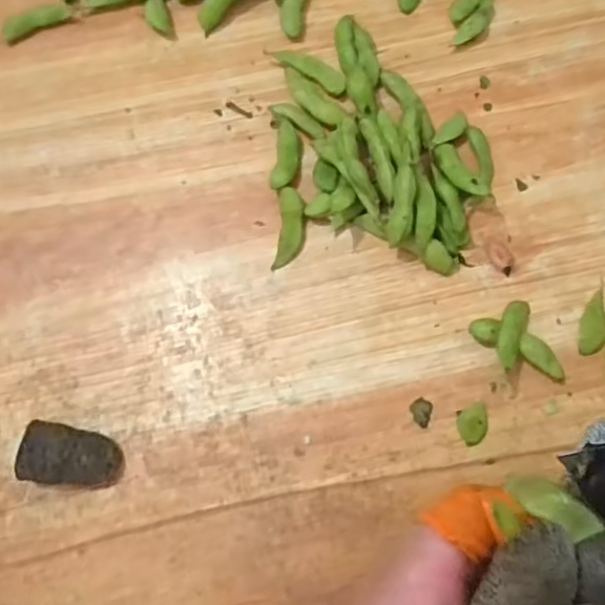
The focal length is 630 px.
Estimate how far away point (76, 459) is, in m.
0.259
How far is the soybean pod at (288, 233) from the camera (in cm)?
30.6
